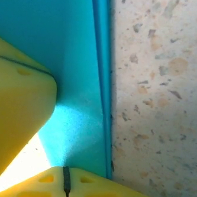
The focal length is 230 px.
in-plane offset from the gripper axis to the paper plane seen at (54, 27) ... 0.01 m left, 0.06 m up
the paper plane seen at (54, 27) depth estimate ... 0.07 m
